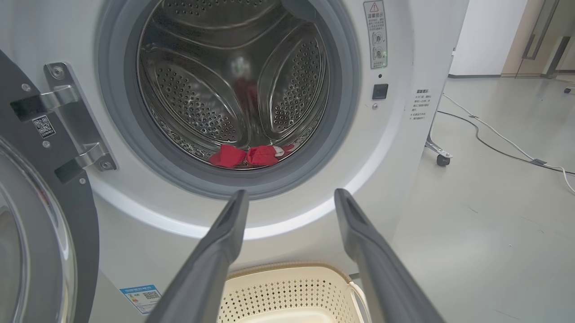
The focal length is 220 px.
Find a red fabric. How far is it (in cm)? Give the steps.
Pixel: (228, 157)
Opposite edges: (224, 166), (232, 146)
Apparent span = sqrt((232 - 224)^2 + (166 - 146)^2) = 22 px
True span: about 3.8 cm
Depth = focal length * true span / apparent span = 220 * 3.8 / 22 = 38.0 cm
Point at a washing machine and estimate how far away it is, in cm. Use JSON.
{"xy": [132, 79], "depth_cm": 25.1}
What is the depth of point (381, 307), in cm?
5.3
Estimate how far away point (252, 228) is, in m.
0.378
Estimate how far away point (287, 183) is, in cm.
34.3
